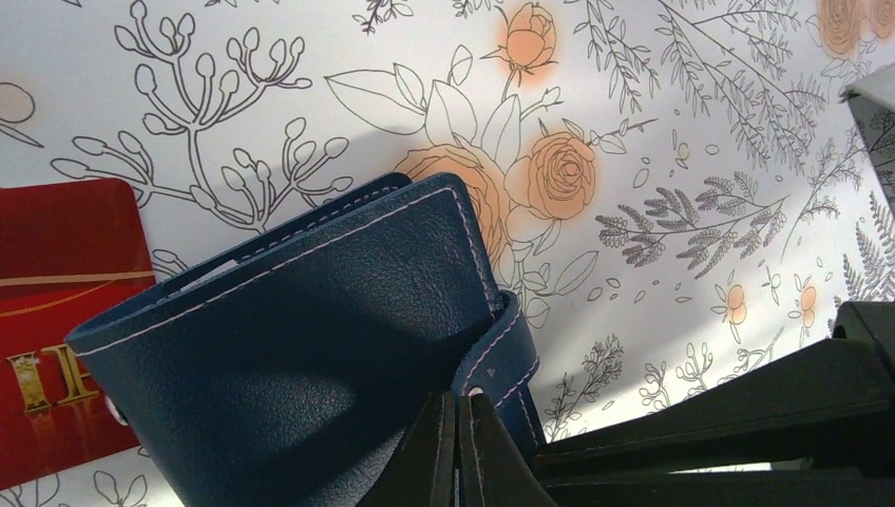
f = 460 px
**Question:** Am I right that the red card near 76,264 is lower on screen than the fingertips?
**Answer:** No

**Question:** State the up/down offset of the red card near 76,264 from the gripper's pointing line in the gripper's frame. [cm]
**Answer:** 3.3 centimetres up

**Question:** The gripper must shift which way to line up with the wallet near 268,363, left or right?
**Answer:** Left

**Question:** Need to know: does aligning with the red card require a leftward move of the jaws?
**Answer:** Yes

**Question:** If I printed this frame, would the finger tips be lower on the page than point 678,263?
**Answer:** Yes

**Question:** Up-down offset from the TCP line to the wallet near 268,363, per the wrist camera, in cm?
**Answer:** 1.6 centimetres up

